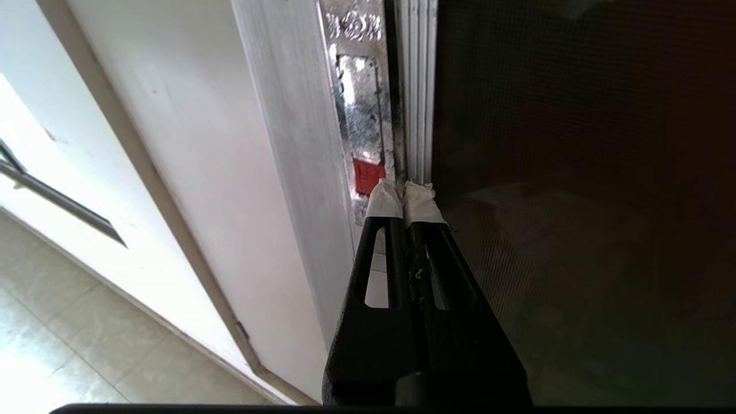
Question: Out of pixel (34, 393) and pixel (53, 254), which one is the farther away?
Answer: Pixel (53, 254)

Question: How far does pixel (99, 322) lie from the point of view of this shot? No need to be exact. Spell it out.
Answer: One hundred seventy-seven centimetres

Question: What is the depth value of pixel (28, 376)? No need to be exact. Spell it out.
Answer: One hundred sixty-two centimetres

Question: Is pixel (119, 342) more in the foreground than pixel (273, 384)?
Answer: No

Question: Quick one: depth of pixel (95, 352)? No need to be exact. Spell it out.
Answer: One hundred sixty-six centimetres

